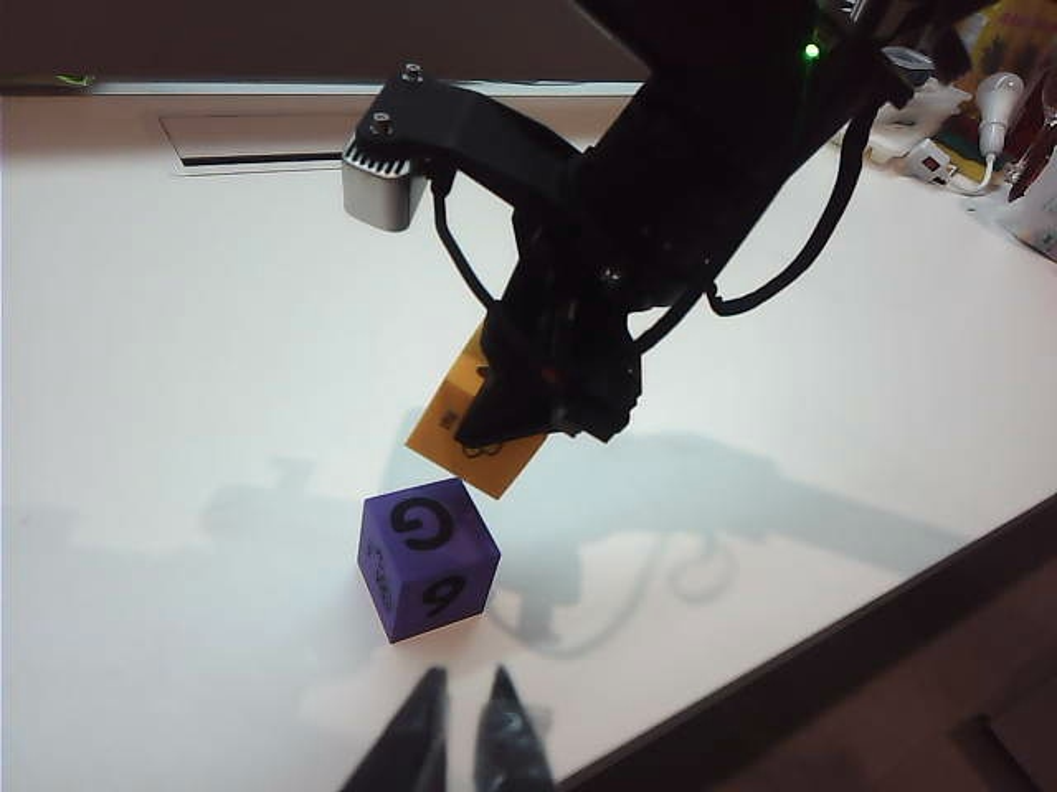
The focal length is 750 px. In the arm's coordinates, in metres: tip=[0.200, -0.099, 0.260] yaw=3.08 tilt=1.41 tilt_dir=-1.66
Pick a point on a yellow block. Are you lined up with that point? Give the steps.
Yellow block: at (489, 469)
Spot straight below the gripper: below the image
Offset right in the image: about 0.011 m
Offset up in the image: about 0.192 m
Image right, in the arm's axes = (cos(yaw), sin(yaw)) = (cos(3.08), sin(3.08)) = (-0.998, 0.062)
Image up, in the arm's axes = (-sin(yaw), cos(yaw)) = (-0.062, -0.998)
Move = offset right * image right + offset up * image up = 0.011 * (-0.998, 0.062) + 0.192 * (-0.062, -0.998) = (-0.023, -0.191) m
Goal = tip + move = (0.200, -0.099) + (-0.023, -0.191) = (0.177, -0.290) m
Distance to move = sqrt((-0.023)^2 + (-0.191)^2) = 0.192 m
Lined up (within 0.02 m)? 0.192 >= 0.02, so no
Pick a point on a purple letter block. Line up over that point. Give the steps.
Purple letter block: at (426, 548)
Spot straight below the gripper: below the image
Offset right in the image: about -0.011 m
Offset up in the image: about 0.175 m
Image right, in the arm's axes = (cos(yaw), sin(yaw)) = (cos(3.08), sin(3.08)) = (-0.998, 0.062)
Image up, in the arm's axes = (-sin(yaw), cos(yaw)) = (-0.062, -0.998)
Move = offset right * image right + offset up * image up = -0.011 * (-0.998, 0.062) + 0.175 * (-0.062, -0.998) = (0.000, -0.175) m
Goal = tip + move = (0.200, -0.099) + (0.000, -0.175) = (0.200, -0.274) m
Distance to move = sqrt(0.000^2 + (-0.175)^2) = 0.175 m
Lined up already (within 0.02 m)? 0.175 >= 0.02, so no
